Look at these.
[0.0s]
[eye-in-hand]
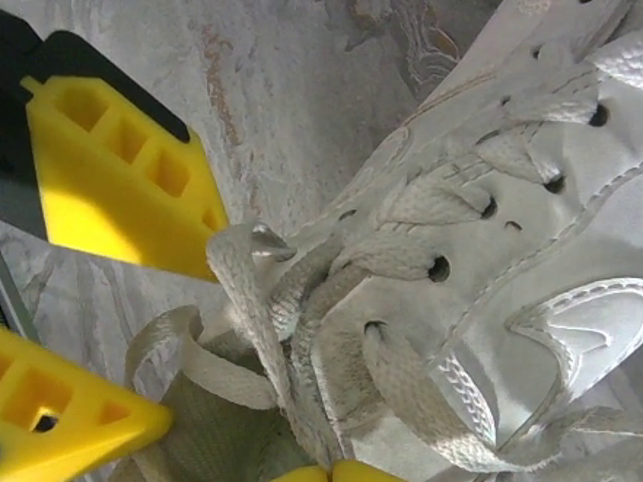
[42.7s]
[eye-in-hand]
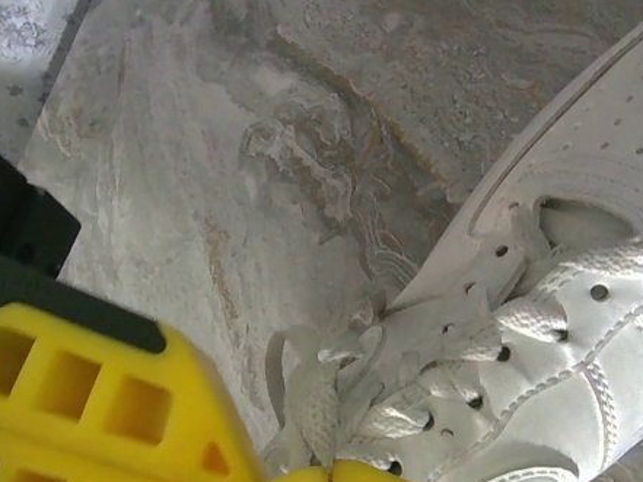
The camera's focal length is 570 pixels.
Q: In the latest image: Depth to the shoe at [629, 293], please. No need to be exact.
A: Roughly 13 centimeters from the viewpoint.
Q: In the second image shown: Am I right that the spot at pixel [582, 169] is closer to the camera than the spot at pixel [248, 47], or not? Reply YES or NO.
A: YES
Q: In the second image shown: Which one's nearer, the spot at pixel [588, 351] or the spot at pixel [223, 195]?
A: The spot at pixel [588, 351] is in front.
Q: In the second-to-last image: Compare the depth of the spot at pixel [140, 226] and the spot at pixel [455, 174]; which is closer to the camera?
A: I'd say the spot at pixel [455, 174].
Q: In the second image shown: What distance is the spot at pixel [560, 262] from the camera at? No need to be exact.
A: Roughly 13 centimeters.
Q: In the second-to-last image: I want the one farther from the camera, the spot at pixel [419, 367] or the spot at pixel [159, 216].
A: The spot at pixel [159, 216] is more distant.
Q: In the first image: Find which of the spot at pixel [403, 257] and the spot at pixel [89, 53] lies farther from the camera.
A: The spot at pixel [89, 53] is further away.
